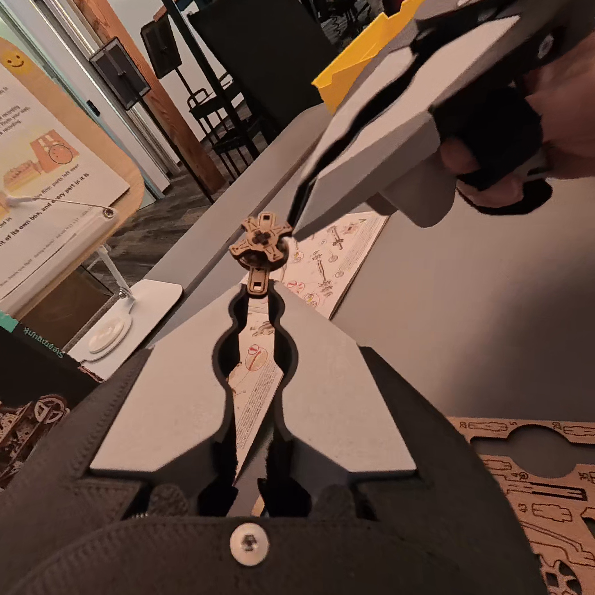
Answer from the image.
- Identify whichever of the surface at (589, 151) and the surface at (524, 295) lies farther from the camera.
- the surface at (524, 295)
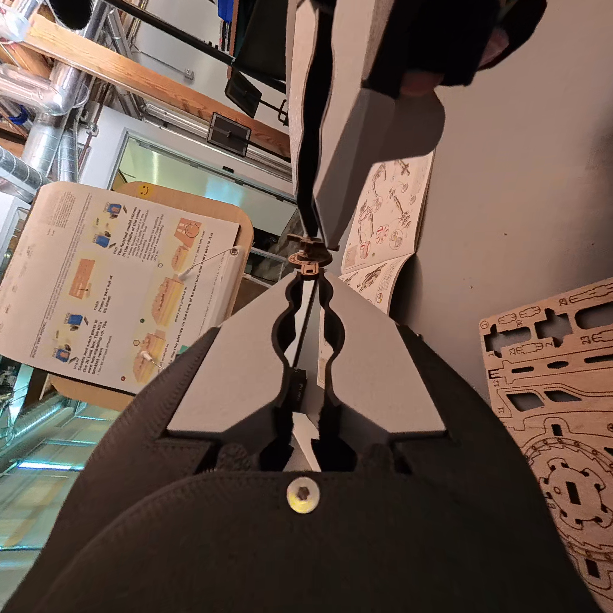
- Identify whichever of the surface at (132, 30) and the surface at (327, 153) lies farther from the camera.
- the surface at (132, 30)
